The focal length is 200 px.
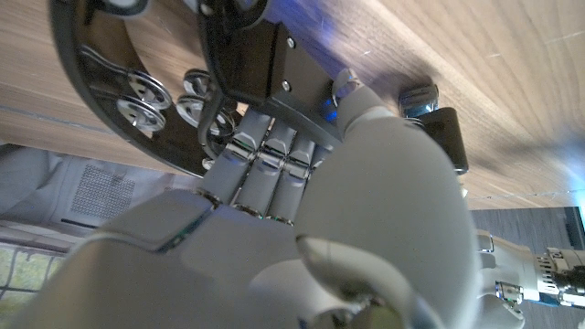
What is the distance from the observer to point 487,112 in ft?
0.676

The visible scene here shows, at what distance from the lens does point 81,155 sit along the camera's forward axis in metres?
0.489

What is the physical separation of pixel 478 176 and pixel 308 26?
0.458 m

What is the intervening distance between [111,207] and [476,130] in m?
0.754

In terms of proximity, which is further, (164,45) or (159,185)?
(159,185)

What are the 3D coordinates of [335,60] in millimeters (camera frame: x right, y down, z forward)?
(31, -80, 158)

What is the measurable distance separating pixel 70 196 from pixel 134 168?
13.5 centimetres

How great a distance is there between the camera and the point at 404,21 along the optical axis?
12.6 centimetres

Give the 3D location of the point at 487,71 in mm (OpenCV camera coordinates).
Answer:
(150, -72, 158)

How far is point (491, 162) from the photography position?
1.080 ft

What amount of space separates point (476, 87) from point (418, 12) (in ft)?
0.328

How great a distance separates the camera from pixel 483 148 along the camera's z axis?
287mm

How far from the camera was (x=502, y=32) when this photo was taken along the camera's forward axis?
13.0cm

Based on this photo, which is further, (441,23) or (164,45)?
(164,45)

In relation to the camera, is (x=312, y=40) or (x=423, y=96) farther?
(x=423, y=96)

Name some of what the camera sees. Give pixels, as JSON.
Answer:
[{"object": "jingles", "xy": [137, 91]}]

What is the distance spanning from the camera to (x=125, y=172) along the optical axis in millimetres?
549

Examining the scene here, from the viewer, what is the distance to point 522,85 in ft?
0.560
